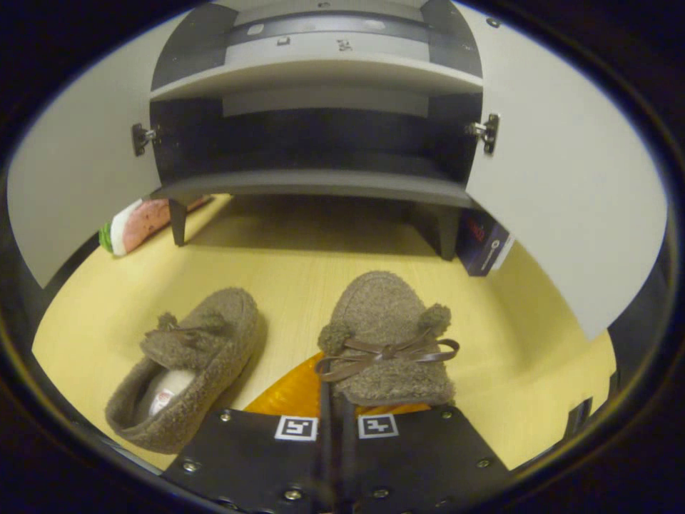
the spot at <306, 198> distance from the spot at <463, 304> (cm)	38
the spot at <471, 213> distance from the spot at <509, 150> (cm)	15
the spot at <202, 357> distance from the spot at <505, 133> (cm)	35
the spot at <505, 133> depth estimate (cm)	15
